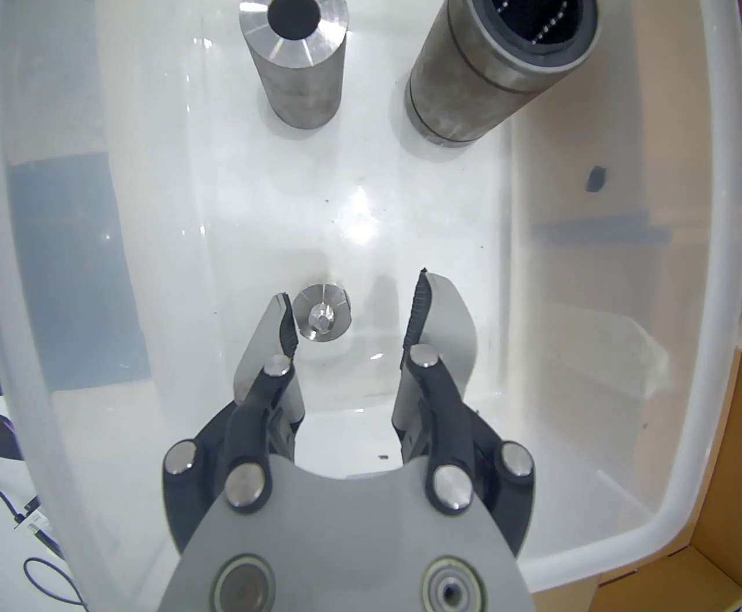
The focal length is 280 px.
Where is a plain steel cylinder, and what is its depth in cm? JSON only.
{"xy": [294, 41], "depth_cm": 9.1}
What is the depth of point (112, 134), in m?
0.131
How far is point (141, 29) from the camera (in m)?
0.124
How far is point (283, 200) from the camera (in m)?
0.147
